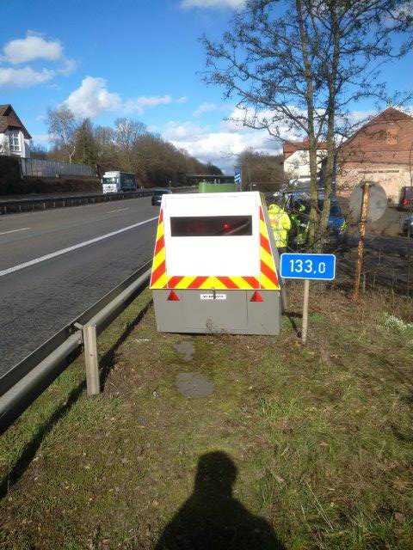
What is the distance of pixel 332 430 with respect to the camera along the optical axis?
346 cm

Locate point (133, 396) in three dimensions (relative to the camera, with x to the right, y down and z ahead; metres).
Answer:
(-0.74, 1.24, 4.11)

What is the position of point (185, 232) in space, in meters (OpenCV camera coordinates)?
(-0.27, -0.55, 5.21)

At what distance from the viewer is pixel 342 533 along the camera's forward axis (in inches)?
97.0

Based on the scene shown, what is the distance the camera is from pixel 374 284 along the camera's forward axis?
30.0ft

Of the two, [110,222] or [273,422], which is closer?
[273,422]

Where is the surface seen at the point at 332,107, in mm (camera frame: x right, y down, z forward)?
(2575, -3419, 8203)

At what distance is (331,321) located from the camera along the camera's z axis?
20.4ft

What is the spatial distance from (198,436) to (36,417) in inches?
59.8

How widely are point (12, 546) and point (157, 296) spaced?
10.6 ft

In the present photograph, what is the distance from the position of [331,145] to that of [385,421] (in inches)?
255

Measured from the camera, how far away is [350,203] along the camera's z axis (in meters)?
7.37

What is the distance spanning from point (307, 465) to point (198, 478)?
83 cm

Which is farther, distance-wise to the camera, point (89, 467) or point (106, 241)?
point (106, 241)

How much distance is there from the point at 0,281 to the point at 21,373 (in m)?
6.30

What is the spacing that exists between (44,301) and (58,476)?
4.79 m

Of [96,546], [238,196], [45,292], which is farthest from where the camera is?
[45,292]

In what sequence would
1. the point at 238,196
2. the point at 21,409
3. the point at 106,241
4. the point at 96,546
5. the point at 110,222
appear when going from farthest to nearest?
the point at 110,222
the point at 106,241
the point at 238,196
the point at 21,409
the point at 96,546

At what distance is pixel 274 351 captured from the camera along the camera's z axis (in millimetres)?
5086

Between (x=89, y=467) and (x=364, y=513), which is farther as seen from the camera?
(x=89, y=467)

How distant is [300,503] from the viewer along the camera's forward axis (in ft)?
8.84

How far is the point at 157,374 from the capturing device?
4566 millimetres

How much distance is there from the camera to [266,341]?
17.6 ft
